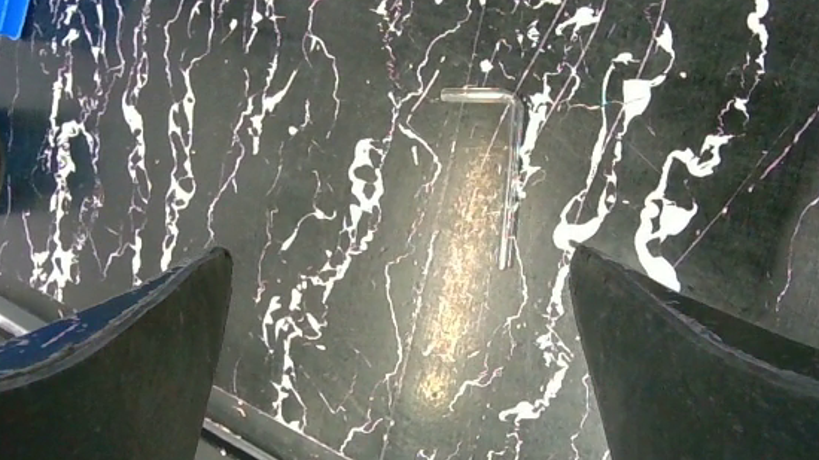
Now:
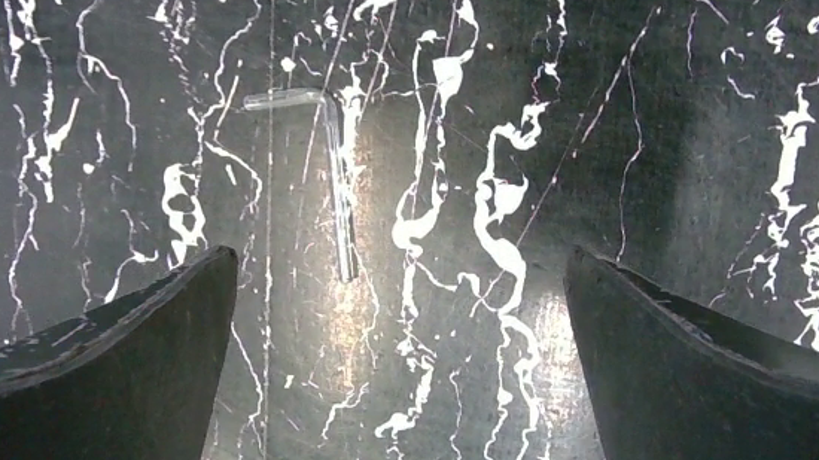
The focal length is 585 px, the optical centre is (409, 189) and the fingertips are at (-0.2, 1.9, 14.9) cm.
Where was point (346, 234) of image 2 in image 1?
[510, 227]
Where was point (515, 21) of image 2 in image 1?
[713, 55]
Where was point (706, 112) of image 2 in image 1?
out of view
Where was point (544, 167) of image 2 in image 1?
[716, 196]
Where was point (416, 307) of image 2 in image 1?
[562, 306]
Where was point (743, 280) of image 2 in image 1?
out of view
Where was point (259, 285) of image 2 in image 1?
[420, 258]
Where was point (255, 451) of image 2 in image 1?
[384, 407]
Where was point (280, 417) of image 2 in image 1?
[414, 382]
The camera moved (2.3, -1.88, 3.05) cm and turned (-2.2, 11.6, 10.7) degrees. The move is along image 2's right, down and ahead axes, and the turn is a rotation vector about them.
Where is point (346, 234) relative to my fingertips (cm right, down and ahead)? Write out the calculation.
In image 1: (510, 227)
Lens distortion: small
Corrected for the turn = (510, 227) rotated by (2.2, -11.6, -10.7) degrees = (394, 196)
Parallax in x = 394 - 346 = 48 px
Pixels from centre = 394 - 409 = -15 px
Depth = (focal length * move right - pixels from centre * move ahead) / parallax = (585 * 2.3 - (-15) * 3.05) / 48 = (1345.5 - (-45.75)) / 48 = 1391.25 / 48 = 29.0 cm
Right of the camera = (x - centre x) * depth / focal length = (346 - 409) * 29.0 / 585 = -3.1 cm
Down from the camera = (y - centre y) * depth / focal length = (234 - 189) * 29.0 / 585 = 2.2 cm
Offset = (right, down, depth) - fingertips = (-3.1, 2.2, 29.0) - (-0.2, 1.9, 14.9) = (-2.9, 0.3, 14.1) cm
Between the fingers? no
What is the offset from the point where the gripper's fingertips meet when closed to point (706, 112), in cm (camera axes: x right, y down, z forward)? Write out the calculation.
In image 1: out of view, so can't triangulate
Estimated depth: about 24.1 cm
Right of the camera: about 12.4 cm
Down from the camera: about -3.2 cm
Offset = (right, down, depth) - fingertips = (12.4, -3.2, 24.1) - (-0.2, 1.9, 14.9) = (12.6, -5.1, 9.2) cm
Between the fingers? no
